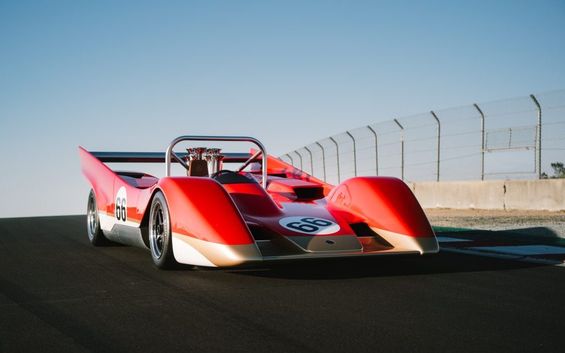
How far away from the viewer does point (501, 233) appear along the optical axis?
7.67 m

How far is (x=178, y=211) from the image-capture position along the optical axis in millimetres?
4230

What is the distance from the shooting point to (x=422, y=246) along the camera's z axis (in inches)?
173

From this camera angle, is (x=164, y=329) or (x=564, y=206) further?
(x=564, y=206)

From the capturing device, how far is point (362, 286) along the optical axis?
3.92 m

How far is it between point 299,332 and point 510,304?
4.87ft

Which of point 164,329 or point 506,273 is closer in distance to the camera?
point 164,329

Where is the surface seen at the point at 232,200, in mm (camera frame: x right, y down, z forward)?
(-398, 189, 4258)

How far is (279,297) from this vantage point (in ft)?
11.6

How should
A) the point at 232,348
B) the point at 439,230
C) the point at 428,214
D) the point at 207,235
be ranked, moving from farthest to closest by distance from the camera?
the point at 428,214 > the point at 439,230 > the point at 207,235 > the point at 232,348

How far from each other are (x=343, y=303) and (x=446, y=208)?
11.0 metres

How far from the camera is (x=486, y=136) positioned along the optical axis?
12.2m

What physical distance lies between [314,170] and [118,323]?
15519 mm

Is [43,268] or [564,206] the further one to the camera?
[564,206]

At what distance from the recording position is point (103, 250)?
6.27m

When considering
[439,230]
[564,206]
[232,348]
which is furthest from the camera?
[564,206]

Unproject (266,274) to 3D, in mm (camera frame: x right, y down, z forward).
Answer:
(-126, 799, 4379)

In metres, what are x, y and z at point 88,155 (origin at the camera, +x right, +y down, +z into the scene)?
(-2.56, -0.27, 7.14)

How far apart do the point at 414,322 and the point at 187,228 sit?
1.91 metres

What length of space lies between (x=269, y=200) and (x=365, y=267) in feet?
3.42

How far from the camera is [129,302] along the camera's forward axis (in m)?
3.38

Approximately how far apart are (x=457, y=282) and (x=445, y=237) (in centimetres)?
355

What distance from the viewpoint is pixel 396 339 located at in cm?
261
